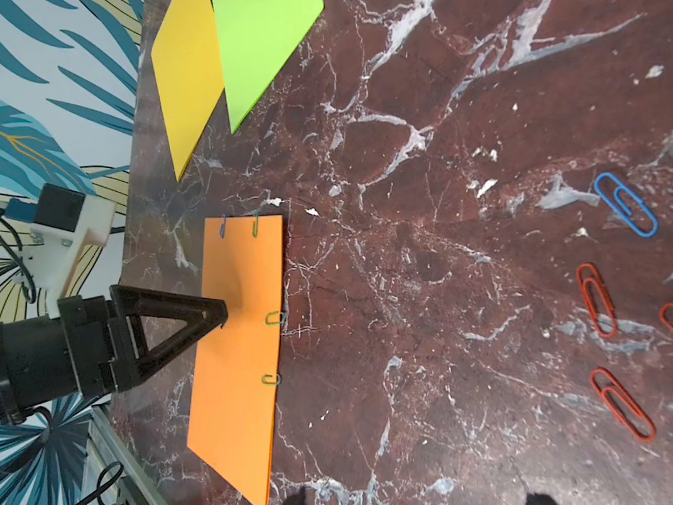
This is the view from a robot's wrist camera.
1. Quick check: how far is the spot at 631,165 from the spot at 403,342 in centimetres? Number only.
13.7
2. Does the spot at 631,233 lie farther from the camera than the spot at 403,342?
No
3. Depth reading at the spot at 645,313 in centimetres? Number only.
13.7
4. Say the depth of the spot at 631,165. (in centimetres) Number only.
14.5
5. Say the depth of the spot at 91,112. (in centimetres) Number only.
73.7
